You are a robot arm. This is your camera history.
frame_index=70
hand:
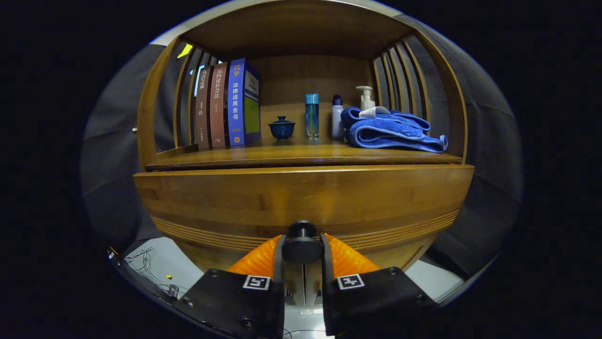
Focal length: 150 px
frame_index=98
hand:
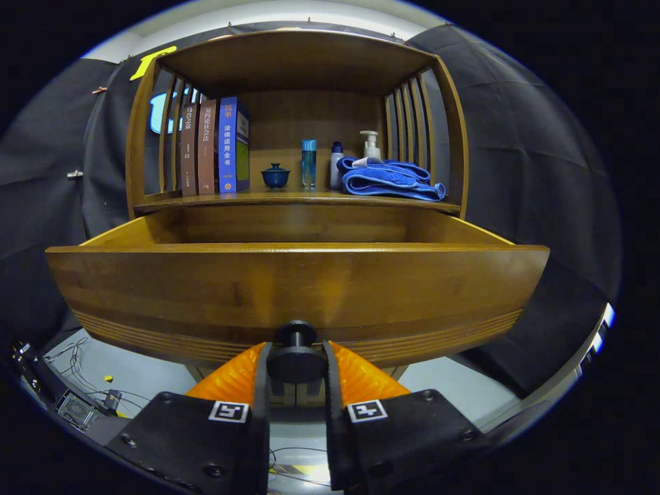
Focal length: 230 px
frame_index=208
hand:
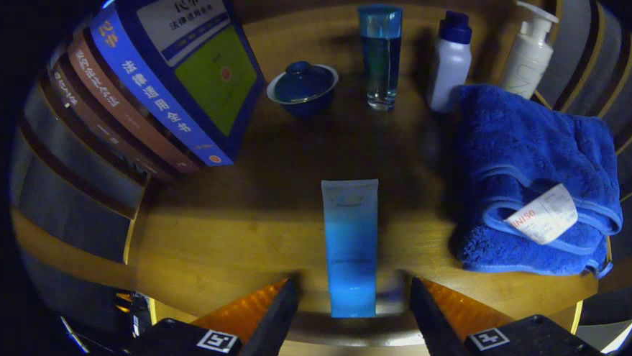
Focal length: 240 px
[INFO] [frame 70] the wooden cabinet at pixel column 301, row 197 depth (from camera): 14.7 cm
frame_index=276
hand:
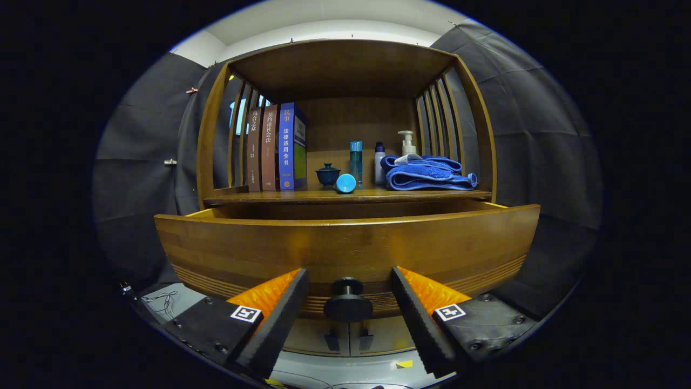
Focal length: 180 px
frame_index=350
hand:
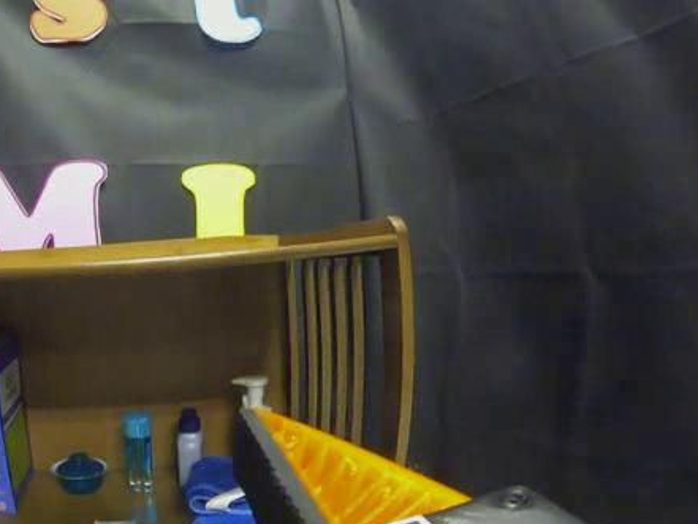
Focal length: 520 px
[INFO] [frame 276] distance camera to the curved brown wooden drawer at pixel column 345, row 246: 13.4 cm
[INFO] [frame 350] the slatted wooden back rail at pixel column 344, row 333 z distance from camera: 65.2 cm
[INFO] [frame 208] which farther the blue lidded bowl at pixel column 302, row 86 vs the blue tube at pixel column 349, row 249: the blue lidded bowl
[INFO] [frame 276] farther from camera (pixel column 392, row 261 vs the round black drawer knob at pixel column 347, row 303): pixel column 392, row 261
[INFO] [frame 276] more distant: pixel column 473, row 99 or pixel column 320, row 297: pixel column 473, row 99
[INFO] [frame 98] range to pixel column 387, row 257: 14.8 cm
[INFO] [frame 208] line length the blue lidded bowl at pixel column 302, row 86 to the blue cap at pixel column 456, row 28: 15.3 cm
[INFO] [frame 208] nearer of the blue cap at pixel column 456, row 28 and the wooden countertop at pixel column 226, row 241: the blue cap
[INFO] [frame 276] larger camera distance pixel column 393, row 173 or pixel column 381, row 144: pixel column 381, row 144
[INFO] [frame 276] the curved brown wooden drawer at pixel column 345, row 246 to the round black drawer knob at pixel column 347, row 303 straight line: 5.1 cm
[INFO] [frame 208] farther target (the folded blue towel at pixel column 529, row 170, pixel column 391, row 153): pixel column 391, row 153
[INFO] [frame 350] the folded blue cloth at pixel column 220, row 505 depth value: 52.7 cm
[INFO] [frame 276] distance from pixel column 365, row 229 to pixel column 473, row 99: 37.3 cm
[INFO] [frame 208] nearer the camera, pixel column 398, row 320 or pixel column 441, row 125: pixel column 398, row 320
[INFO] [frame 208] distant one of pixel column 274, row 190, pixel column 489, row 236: pixel column 274, row 190
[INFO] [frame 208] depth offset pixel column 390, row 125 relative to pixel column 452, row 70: 6.8 cm
